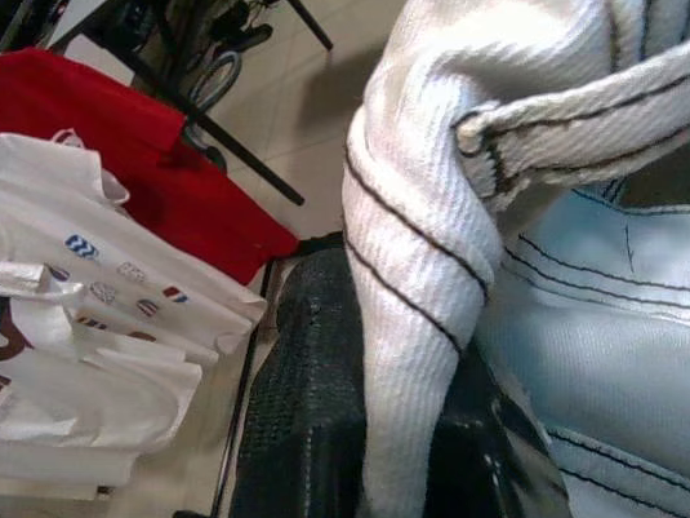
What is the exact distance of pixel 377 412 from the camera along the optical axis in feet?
0.192

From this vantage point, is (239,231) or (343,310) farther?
(239,231)

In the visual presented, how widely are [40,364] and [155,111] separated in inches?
16.35

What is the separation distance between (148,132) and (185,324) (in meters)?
0.341

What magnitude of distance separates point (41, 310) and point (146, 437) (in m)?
0.331

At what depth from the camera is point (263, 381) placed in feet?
0.209

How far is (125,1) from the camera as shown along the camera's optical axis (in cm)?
79.6

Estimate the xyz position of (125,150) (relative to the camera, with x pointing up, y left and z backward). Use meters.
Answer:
(0.174, 0.352, -0.826)

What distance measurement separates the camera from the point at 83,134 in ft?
2.606

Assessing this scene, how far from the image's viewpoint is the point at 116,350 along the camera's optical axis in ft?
2.581

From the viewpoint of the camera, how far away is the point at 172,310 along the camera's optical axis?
0.921m

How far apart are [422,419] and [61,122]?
0.870 meters

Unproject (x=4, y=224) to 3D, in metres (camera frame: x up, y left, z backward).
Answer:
(0.050, 0.488, -0.733)

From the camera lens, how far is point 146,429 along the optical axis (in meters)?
0.899

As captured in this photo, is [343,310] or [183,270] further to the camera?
[183,270]

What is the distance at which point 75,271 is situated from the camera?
81.2cm

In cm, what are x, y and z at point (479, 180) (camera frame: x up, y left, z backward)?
(1.0, -1.8, -6.9)

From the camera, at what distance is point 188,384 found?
894 millimetres

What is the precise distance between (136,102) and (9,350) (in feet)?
1.327

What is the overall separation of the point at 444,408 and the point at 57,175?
0.816 m

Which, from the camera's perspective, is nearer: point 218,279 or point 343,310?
point 343,310
